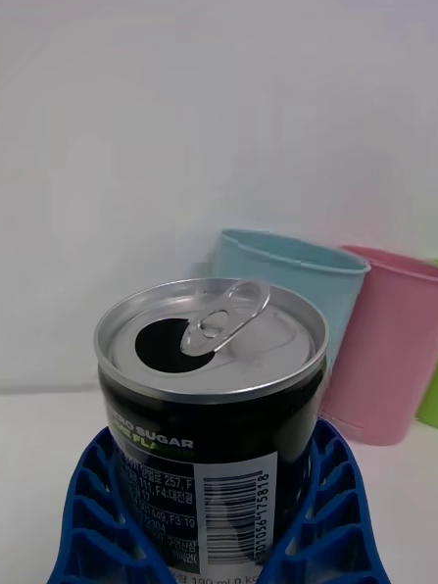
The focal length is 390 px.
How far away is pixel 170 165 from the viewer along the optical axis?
0.42 m

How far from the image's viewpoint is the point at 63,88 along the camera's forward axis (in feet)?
1.21

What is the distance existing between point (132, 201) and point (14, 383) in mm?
256

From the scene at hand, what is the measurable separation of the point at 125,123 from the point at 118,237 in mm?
118

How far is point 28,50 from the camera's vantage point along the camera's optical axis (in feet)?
1.16

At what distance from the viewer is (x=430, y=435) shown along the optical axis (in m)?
0.54

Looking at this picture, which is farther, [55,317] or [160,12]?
[55,317]

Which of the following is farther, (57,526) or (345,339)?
(345,339)

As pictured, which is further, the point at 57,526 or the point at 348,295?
the point at 348,295

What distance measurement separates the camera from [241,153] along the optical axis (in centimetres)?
44.6

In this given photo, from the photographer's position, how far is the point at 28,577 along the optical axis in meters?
0.27

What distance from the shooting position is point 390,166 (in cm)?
52.0

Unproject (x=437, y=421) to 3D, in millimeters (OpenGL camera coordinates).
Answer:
(317, -188, -550)

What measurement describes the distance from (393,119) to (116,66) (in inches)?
13.75

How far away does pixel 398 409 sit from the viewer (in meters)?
0.47

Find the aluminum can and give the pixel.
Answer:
(213, 412)

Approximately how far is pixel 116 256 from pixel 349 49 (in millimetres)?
363

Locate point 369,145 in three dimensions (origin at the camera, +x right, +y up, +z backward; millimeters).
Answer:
(196, 191, -499)
